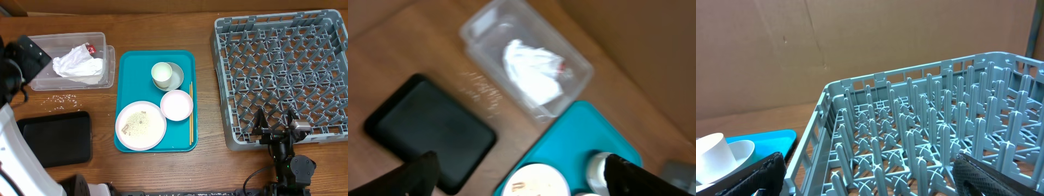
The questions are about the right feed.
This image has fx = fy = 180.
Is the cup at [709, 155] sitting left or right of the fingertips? left
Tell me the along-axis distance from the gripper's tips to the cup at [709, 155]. about 16.8 centimeters
